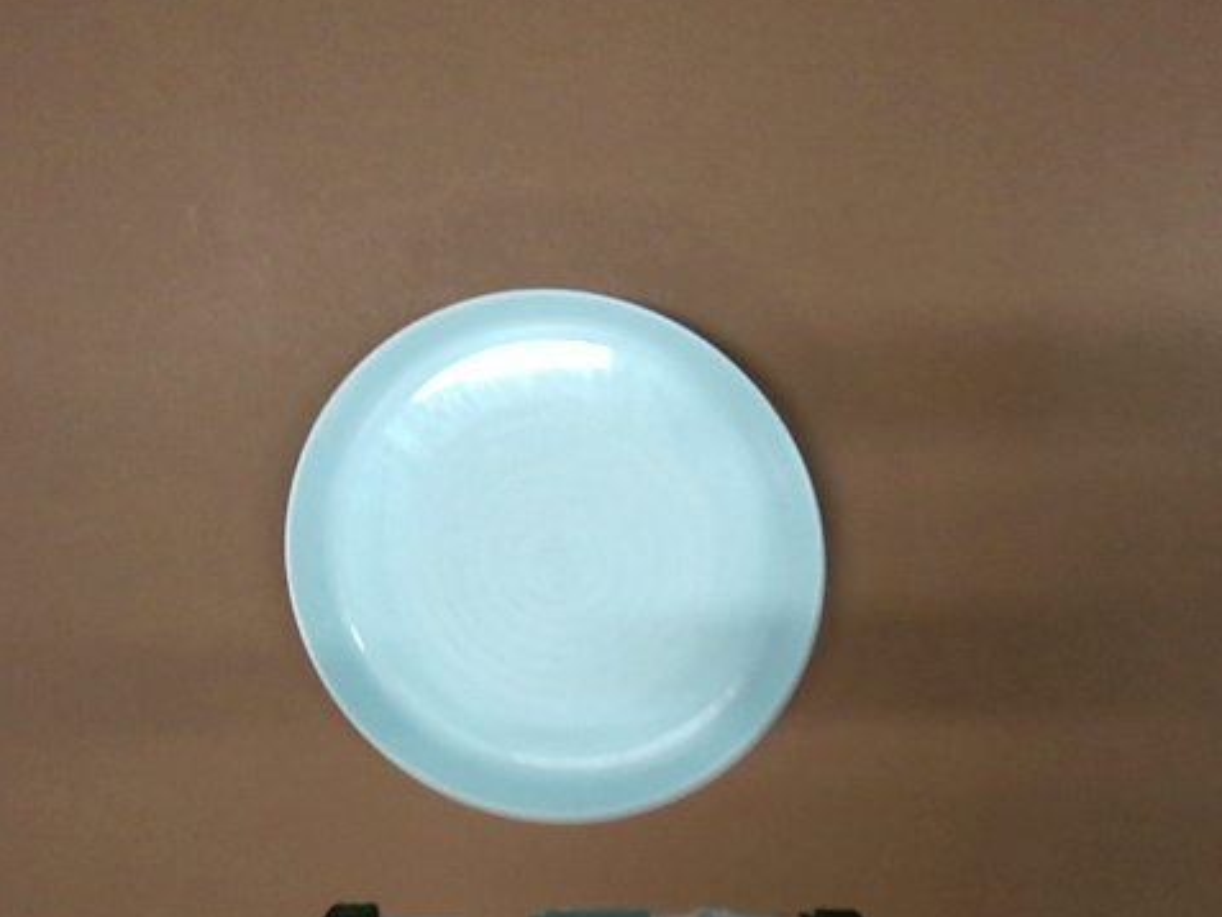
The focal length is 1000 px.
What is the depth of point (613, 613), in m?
0.354
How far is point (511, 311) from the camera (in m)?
0.321
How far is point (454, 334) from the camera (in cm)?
32.5
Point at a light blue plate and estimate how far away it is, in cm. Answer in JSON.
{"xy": [554, 539], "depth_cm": 34.9}
